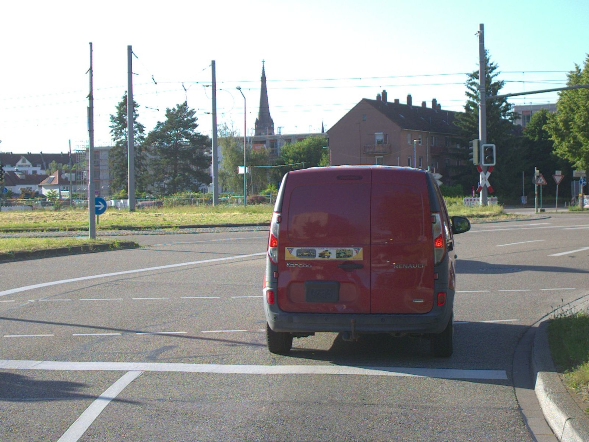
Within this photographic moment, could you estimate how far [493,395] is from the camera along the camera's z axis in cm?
970

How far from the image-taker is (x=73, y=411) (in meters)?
8.68

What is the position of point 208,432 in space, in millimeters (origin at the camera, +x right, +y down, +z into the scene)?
(-551, 1354, 8130)

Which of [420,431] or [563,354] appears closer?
[420,431]

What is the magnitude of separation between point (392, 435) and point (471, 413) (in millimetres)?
1036

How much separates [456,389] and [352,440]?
90.5 inches

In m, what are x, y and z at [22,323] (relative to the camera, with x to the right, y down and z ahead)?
(-3.08, 1.16, 14.27)

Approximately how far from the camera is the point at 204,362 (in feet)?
36.8

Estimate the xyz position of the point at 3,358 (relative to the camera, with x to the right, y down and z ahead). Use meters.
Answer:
(-2.60, 1.22, 11.26)

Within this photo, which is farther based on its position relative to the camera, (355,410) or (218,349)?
(218,349)

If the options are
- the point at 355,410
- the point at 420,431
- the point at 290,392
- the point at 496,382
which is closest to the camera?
the point at 420,431

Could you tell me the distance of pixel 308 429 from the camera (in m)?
8.08

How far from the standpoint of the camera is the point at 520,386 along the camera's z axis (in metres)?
10.1

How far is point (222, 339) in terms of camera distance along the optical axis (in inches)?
507

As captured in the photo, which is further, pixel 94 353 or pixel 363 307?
pixel 94 353

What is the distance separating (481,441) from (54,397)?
129 inches

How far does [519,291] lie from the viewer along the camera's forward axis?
18817 mm

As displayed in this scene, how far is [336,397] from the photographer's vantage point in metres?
9.34

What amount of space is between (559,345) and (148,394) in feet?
13.3

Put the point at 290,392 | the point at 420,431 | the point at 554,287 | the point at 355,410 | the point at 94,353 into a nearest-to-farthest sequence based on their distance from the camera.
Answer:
the point at 420,431 < the point at 355,410 < the point at 290,392 < the point at 94,353 < the point at 554,287

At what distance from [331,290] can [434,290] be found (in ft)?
2.93

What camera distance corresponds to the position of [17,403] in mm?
9073

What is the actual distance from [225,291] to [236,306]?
7.84ft
